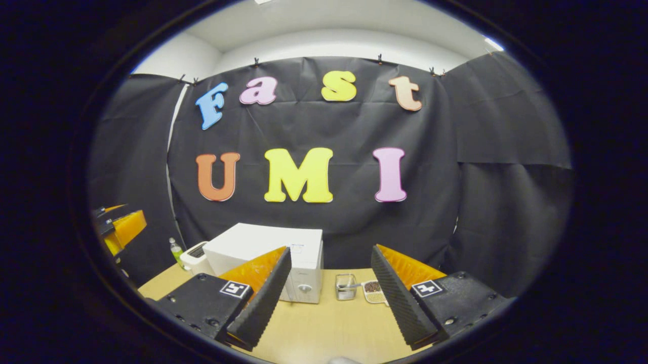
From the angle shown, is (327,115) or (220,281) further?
(327,115)

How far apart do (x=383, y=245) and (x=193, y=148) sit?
123.8cm

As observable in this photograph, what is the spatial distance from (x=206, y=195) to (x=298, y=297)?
0.723m

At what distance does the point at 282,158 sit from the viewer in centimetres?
79.7

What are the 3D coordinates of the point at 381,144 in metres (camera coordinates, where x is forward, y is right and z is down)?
(0.804, 0.297, -0.252)

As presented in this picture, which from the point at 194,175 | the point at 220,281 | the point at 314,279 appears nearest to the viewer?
the point at 220,281

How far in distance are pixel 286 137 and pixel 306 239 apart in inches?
22.52

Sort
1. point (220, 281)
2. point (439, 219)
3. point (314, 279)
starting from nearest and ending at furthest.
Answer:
point (220, 281) < point (314, 279) < point (439, 219)

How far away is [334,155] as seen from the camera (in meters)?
0.813

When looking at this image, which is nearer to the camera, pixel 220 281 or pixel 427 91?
pixel 220 281

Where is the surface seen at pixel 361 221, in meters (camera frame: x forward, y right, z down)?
(0.814, 0.185, 0.210)

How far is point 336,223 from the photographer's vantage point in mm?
823

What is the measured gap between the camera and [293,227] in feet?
2.704

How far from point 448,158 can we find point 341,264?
3.121 ft

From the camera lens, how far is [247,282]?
77 mm

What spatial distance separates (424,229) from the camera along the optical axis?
78.7cm

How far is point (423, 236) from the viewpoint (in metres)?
0.789

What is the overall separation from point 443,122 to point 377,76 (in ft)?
1.744

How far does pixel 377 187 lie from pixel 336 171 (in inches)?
9.13

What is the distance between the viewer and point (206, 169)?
0.696 m

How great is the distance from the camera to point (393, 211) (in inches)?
31.93

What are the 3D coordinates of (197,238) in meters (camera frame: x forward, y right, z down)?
(0.677, -0.748, 0.349)
